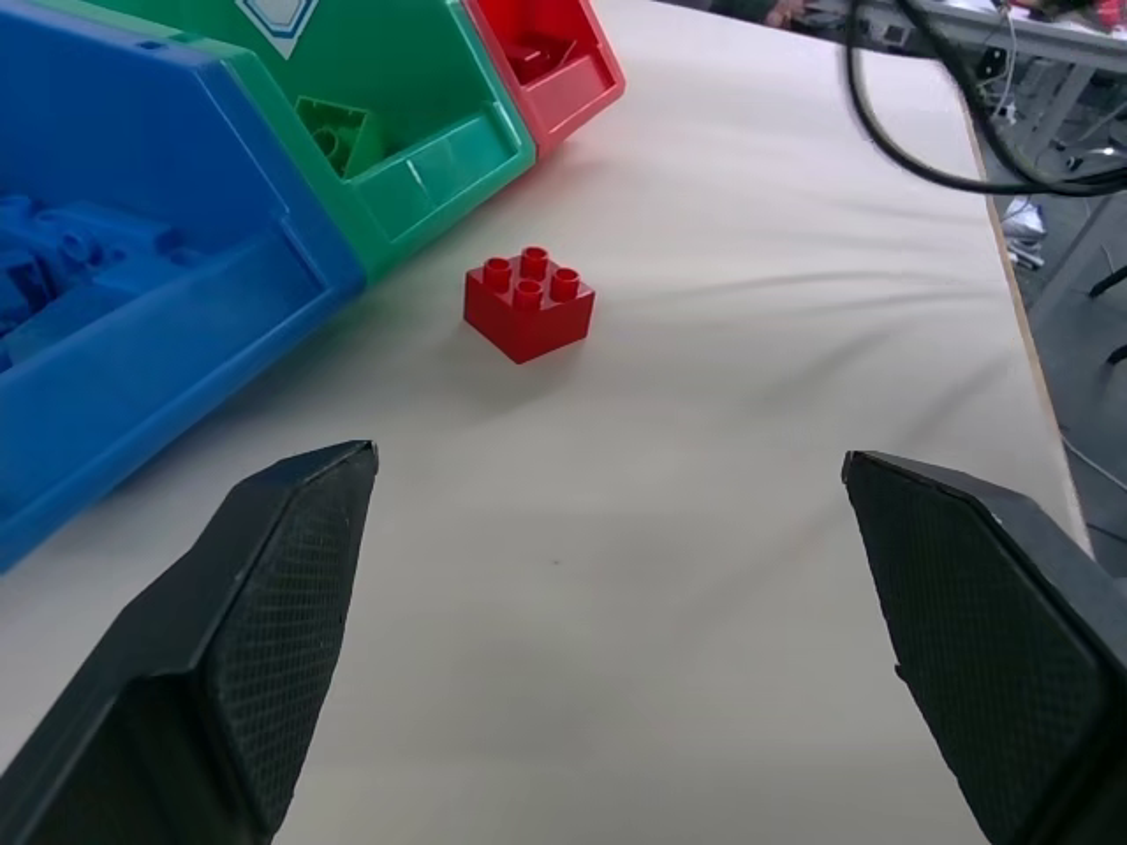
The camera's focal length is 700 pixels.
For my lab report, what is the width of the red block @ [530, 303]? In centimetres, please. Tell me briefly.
Around 3.8 cm across.
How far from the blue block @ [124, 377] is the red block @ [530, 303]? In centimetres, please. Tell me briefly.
11.2 cm
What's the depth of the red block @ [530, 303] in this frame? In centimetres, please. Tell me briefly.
Roughly 21.2 cm.
